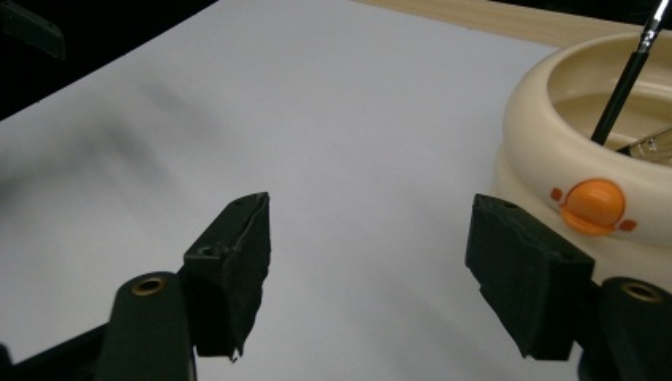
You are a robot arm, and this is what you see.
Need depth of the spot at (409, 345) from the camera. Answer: 18.0 centimetres
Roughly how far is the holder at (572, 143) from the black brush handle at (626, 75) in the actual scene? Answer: 6.2 centimetres
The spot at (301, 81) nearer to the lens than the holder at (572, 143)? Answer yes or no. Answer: No
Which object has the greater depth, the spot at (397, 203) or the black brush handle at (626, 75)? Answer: The spot at (397, 203)
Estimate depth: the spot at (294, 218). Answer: 25.0 centimetres
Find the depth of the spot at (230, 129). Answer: 33.5 centimetres
